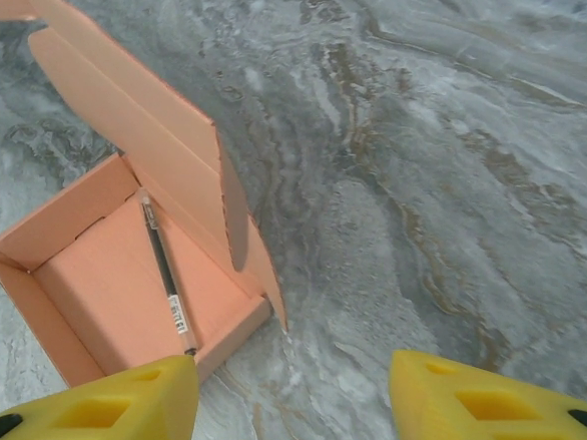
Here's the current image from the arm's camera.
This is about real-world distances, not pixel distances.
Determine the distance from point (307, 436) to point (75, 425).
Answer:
186 mm
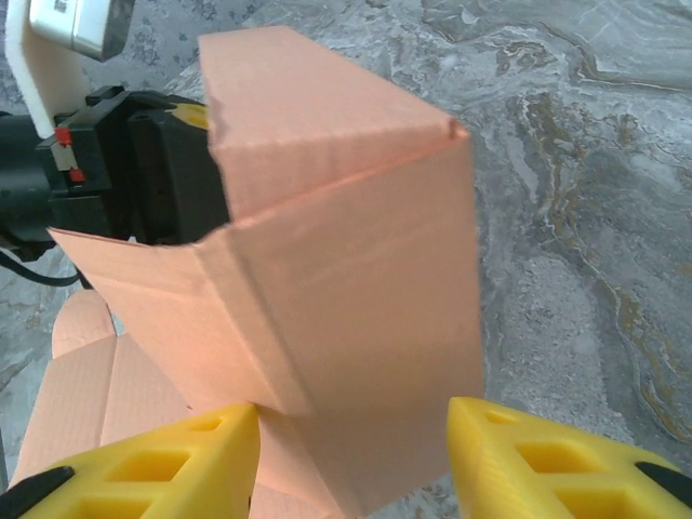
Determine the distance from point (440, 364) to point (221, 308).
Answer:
51 mm
